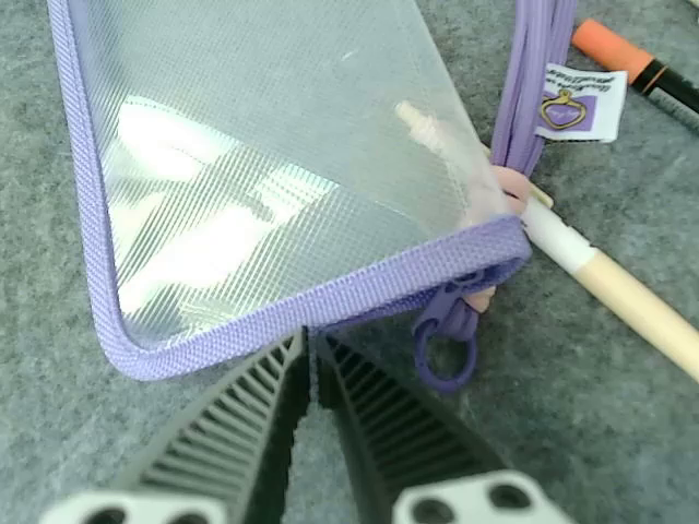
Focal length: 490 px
How much farther off is point (530, 342) than point (377, 452) (centimetres)?
6.0
How far is point (577, 394) from me, looking through this camera (centimetres)?
14.2
Identify the one closer to the camera: point (55, 35) or point (440, 157).
point (440, 157)
What's the spatial distance between point (577, 394) and point (613, 178) (centimetres)?
6.9
Tell me the distance from the viewpoint to point (613, 178). In centimetres, please.
15.7
Distance, point (440, 157) to point (25, 239) (centimetres)?
14.8
If I drew a straight line from point (377, 452) to point (55, 35), how long would it be (centimetres)?
20.5
Need depth of point (25, 239) from the camera. In centimetres, please.
17.6
